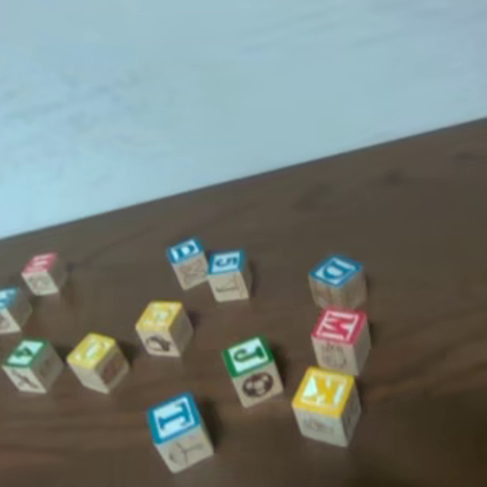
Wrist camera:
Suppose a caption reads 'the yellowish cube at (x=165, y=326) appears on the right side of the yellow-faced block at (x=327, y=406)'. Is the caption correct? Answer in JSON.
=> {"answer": "no"}
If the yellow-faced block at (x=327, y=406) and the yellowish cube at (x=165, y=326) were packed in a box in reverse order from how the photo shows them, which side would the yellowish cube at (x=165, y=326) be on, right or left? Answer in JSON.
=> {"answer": "right"}
